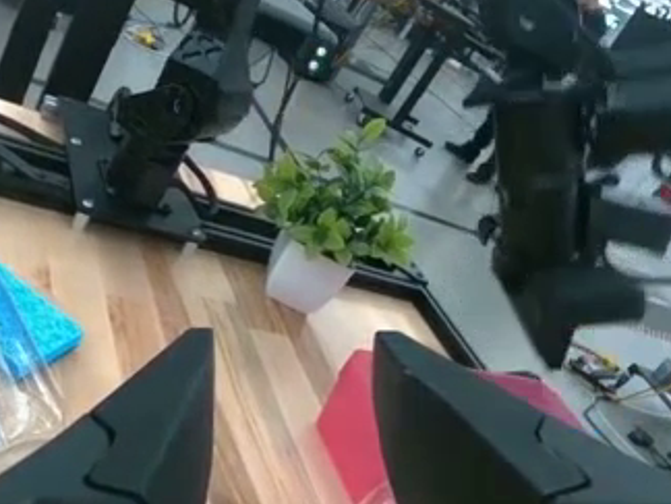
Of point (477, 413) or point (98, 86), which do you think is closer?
point (477, 413)

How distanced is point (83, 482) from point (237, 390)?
1.493 ft

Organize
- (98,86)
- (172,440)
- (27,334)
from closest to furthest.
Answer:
(172,440)
(27,334)
(98,86)

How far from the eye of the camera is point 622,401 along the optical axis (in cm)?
348.2

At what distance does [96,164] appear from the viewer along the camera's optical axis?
59.1 cm

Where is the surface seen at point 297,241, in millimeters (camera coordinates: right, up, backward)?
(-34, 9, -570)

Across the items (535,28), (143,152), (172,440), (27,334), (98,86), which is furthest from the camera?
(98,86)

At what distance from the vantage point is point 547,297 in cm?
46.5

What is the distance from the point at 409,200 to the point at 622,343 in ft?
4.622

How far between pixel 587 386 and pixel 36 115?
10.577 feet

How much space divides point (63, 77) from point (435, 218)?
3.230 metres

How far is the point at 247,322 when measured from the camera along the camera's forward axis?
583 mm

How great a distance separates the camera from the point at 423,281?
2.731 ft

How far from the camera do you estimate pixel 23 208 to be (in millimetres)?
527

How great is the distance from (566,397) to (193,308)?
293.5 centimetres

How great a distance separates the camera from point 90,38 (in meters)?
0.983

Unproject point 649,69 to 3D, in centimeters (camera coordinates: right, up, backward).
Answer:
(19.6, 11.6, -46.2)

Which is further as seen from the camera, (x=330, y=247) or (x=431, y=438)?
(x=330, y=247)

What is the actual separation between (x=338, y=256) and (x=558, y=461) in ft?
1.646

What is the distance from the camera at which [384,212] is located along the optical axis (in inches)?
23.89

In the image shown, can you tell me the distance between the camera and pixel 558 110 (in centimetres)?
46.1

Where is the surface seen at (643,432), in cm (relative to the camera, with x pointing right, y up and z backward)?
(136.6, -81.3, -330.8)

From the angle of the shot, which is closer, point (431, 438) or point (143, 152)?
point (431, 438)
